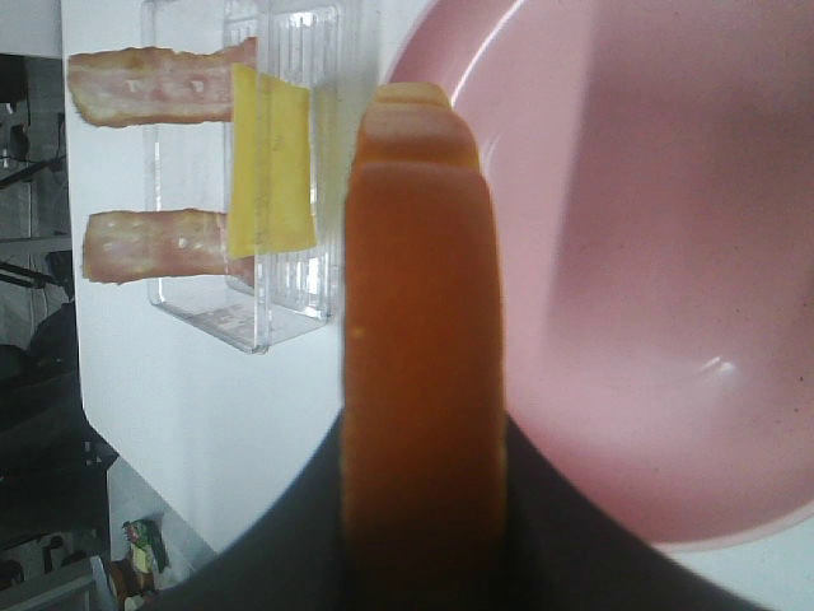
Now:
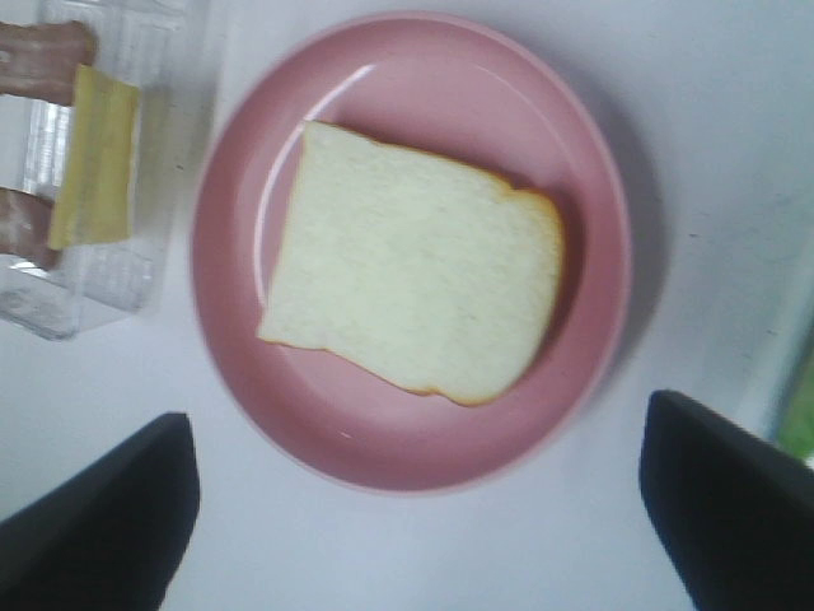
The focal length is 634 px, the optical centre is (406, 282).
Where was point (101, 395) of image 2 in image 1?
[308, 406]
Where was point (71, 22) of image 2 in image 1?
[248, 39]
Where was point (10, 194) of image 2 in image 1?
[217, 217]
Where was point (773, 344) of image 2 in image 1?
out of view
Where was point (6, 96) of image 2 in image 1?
[205, 123]
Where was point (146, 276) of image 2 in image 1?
[334, 284]
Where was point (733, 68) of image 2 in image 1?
out of view
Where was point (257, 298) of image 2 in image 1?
hidden
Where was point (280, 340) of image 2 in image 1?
hidden
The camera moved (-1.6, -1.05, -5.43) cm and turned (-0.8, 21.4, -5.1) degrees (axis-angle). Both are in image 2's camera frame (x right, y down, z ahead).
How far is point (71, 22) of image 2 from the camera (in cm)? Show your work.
In image 1: (248, 39)
Lens distortion: small
Corrected for the turn = (248, 39) rotated by (0.8, -21.4, 5.1) degrees = (-17, -44)
Disparity in x = -17 - 71 = -88 px
Pixels from centre = -17 - 406 = -423 px
Depth = (focal length * move right - pixels from centre * move ahead) / disparity = (634 * (-1.6) - (-423) * (-5.43)) / (-88) = (-1014.4 - 2296.89) / (-88) = -3311.29 / (-88) = 37.6 cm
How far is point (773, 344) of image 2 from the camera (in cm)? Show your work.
In image 1: out of view, so can't triangulate
Estimated depth ~ 24.3 cm
